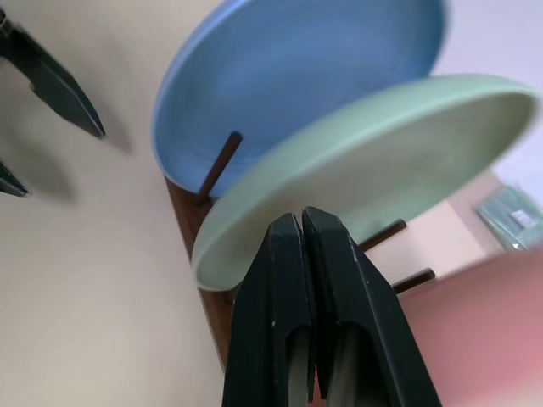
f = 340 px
the spot at <262, 31>-to-spot at <176, 219> depth gap:
10.9 centimeters
distance camera to the spot at <496, 385>:
9.2 centimeters
foreground pick, the spot at <211, 99> vs the spot at <286, 245>:
the spot at <286, 245>
depth reading for the spot at <489, 147>:
15.5 centimeters
camera-to-spot at <429, 198> distance:
19.8 centimeters
est. distance the spot at <489, 147> to the spot at <211, 99>:
14.1 centimeters
measured distance the spot at <286, 245> to the spot at <262, 31>:
12.2 centimeters
distance the spot at <176, 219> to the spot at <429, 198>:
18.1 centimeters
